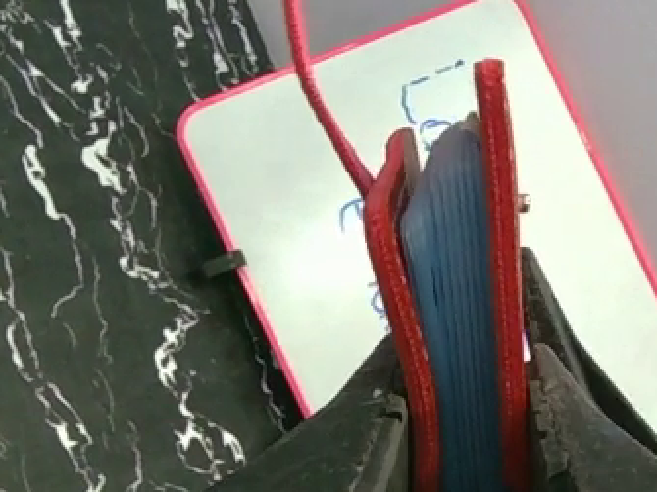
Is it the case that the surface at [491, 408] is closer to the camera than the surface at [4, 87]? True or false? True
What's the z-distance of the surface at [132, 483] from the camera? The depth is 55.4 centimetres.
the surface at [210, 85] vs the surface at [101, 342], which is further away The surface at [210, 85], by depth.
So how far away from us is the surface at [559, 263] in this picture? The camera is 66.4 centimetres from the surface at [559, 263].
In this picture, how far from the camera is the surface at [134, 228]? I'd say 63.6 centimetres.
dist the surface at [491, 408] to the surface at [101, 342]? About 49.9 centimetres.
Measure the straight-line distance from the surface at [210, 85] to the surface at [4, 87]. Looks like 19.5 centimetres.
